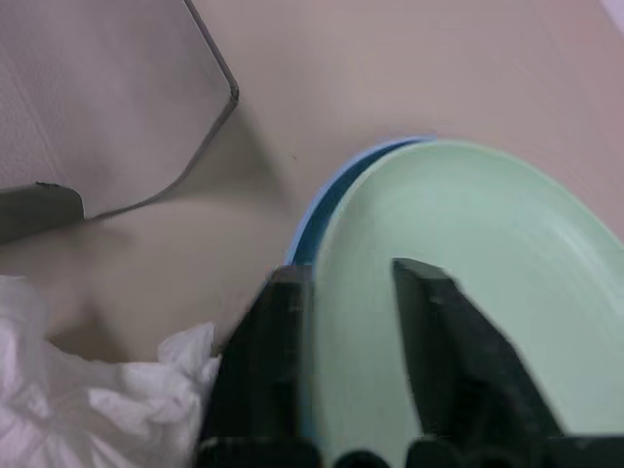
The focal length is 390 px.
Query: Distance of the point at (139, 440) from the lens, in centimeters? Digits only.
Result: 7.8
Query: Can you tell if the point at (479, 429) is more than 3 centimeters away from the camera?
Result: Yep.
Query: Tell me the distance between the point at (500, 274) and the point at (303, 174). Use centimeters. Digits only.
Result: 9.9
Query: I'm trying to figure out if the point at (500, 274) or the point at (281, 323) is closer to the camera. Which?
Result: point at (281, 323)
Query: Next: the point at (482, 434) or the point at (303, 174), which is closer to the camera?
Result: point at (482, 434)
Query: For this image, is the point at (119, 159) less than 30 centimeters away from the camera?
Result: Yep.
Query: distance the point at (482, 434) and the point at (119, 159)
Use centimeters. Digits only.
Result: 13.1
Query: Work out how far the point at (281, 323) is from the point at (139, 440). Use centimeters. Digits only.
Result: 3.9
